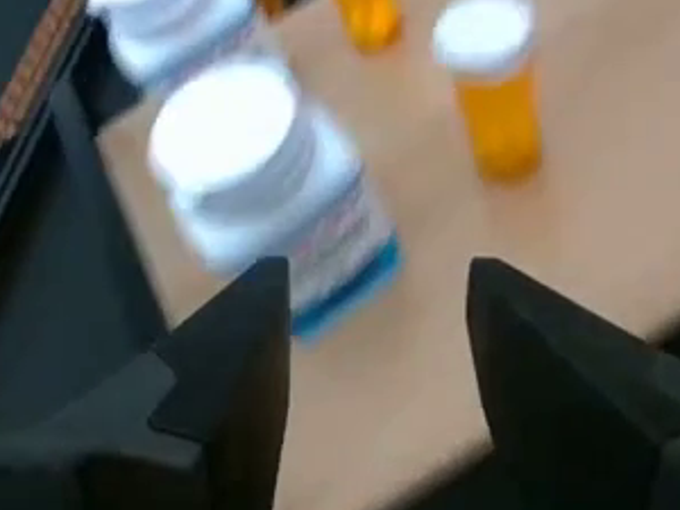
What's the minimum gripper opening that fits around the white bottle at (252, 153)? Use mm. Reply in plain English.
About 47 mm across.
